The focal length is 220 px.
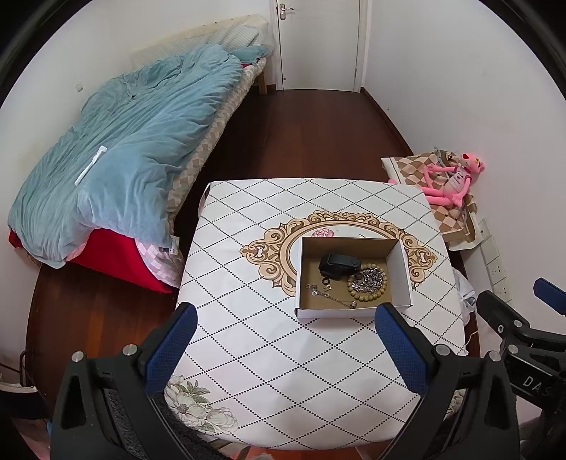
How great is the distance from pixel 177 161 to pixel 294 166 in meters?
0.816

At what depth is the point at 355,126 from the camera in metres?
1.487

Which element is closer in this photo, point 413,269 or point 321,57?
point 413,269

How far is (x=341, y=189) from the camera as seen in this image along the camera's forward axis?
49.9 cm

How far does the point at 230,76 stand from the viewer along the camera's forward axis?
0.842 m

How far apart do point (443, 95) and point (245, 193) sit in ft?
3.659

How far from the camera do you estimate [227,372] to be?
30.1 centimetres

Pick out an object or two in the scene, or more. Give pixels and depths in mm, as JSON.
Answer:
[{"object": "square table", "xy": [268, 354], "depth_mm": 319}, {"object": "rumpled teal quilt", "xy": [130, 149], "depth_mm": 402}]

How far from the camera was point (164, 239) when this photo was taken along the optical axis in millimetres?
456

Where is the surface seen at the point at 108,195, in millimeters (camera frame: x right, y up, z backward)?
(-390, 99, -356)

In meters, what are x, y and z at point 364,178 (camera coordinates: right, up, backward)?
(0.460, 0.359, -1.164)

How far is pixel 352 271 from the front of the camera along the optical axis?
1.137 feet

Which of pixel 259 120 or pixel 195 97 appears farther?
pixel 259 120

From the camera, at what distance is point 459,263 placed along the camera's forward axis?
2.469ft

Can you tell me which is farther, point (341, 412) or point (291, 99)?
point (291, 99)

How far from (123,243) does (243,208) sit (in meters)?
0.346

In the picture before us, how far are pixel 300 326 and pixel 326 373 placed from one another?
9.3cm

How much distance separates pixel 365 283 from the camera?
14.51 inches
